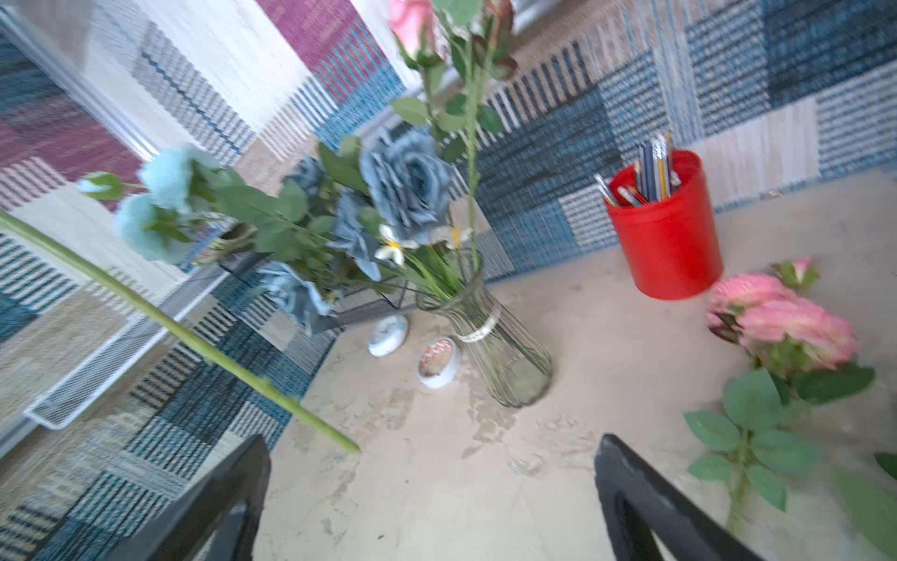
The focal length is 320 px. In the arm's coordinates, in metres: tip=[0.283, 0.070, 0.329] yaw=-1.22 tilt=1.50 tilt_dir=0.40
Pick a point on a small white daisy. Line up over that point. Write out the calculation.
Small white daisy: pixel (394, 247)
Going straight down, the gripper lands: below the picture
Error right in the picture ~ -0.062 m
Error up in the picture ~ 0.211 m
Picture right, in the arm's axes = (cos(yaw), sin(yaw)) = (cos(-1.22), sin(-1.22)) = (0.344, -0.939)
Picture up, in the arm's axes = (-sin(yaw), cos(yaw)) = (0.939, 0.344)
Move = error right * picture right + error up * picture up = -0.062 * (0.344, -0.939) + 0.211 * (0.939, 0.344) = (0.177, 0.131) m
New position = tip + move = (0.283, 0.070) + (0.177, 0.131) = (0.460, 0.201) m
Distance to move = sqrt(0.177**2 + 0.131**2) = 0.220 m
Lined up to begin with (within 0.02 m)? 0.220 >= 0.02, so no
